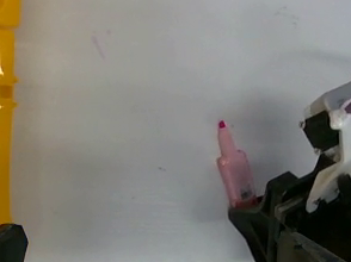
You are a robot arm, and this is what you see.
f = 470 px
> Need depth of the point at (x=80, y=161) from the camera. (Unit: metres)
About 0.370 metres from the camera.
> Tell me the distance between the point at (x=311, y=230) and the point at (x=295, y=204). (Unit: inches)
Looks like 0.9 inches.
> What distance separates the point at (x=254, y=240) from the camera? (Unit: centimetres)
The camera is 39.1 centimetres from the point at (x=254, y=240).
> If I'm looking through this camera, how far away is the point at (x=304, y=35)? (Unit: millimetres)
I'd estimate 453 millimetres.
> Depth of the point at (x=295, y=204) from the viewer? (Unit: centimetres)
About 31.2 centimetres.
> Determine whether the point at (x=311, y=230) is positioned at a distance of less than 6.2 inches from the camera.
No
